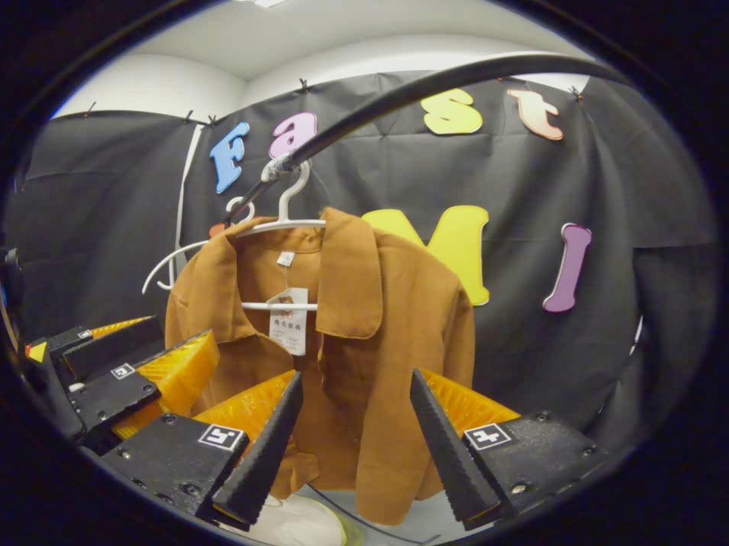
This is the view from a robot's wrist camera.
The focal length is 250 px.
camera-to-point column 549, row 262 distance: 53 cm
camera-to-point column 266, row 403 distance: 9 cm
camera-to-point column 496, row 193 distance: 58 cm
